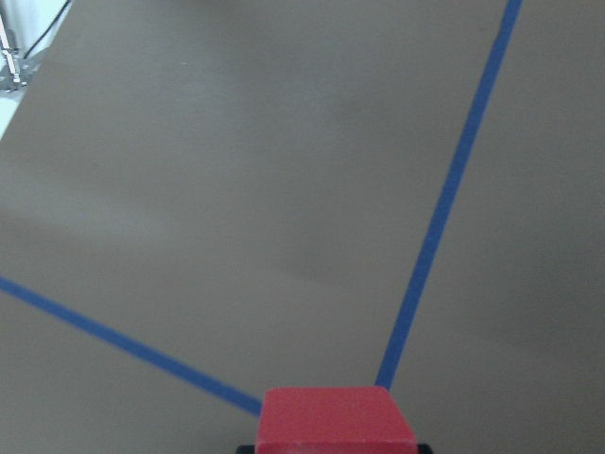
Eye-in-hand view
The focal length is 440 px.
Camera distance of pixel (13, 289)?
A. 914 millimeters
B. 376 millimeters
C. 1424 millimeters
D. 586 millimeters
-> B.
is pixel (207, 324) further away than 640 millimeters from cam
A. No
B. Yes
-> A.
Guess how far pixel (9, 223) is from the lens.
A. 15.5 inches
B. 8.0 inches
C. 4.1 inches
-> A.
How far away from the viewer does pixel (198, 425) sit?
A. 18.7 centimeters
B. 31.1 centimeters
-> B.
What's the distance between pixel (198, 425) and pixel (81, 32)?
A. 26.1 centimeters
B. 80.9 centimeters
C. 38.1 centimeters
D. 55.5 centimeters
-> C.
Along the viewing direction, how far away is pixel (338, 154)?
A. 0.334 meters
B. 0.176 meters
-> A.
